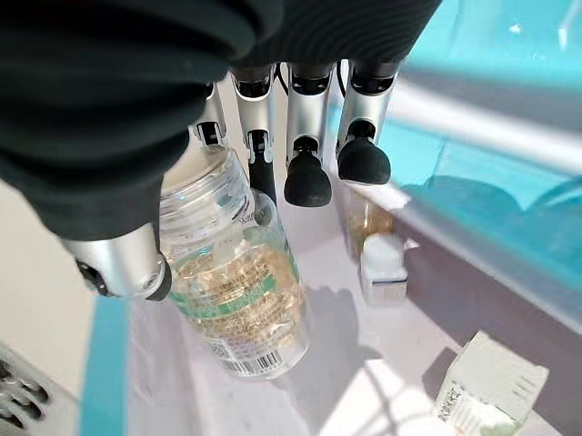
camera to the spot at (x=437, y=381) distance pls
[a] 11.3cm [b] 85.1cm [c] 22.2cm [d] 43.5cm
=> c
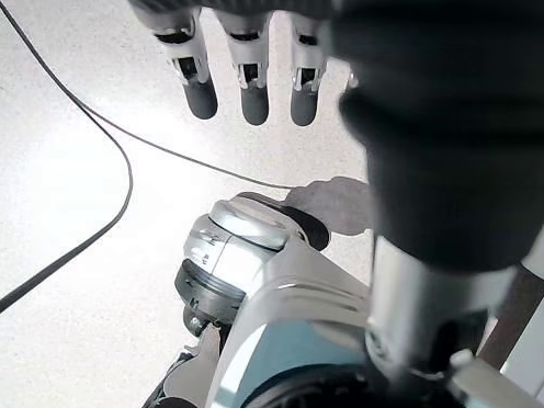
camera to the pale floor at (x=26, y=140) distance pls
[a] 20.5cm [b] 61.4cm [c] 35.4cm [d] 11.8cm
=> b
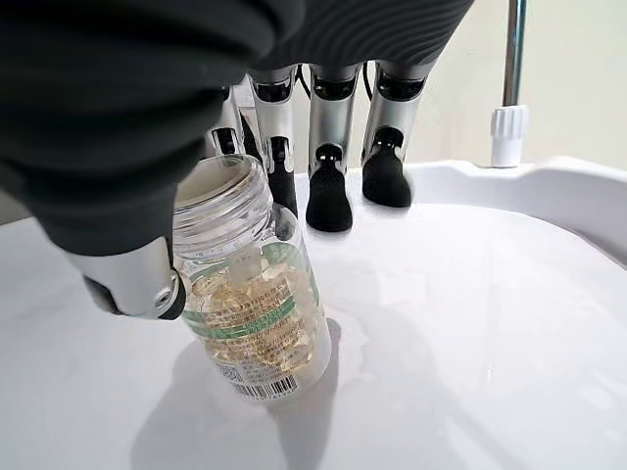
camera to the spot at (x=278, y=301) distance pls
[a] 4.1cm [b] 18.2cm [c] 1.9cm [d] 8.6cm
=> d
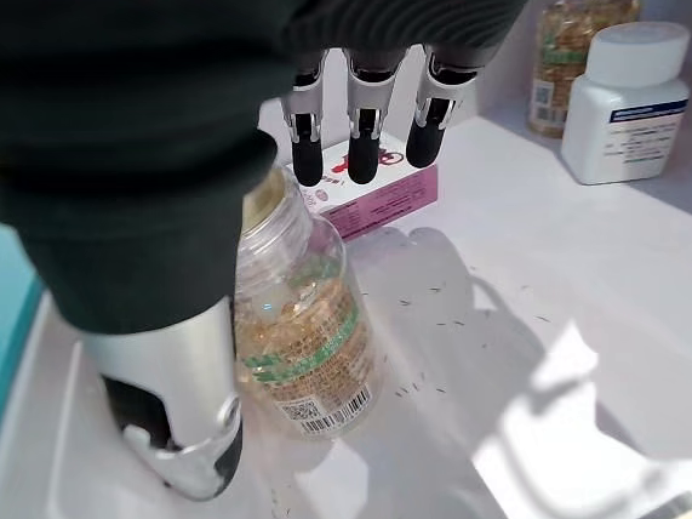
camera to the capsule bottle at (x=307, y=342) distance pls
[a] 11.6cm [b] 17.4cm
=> a
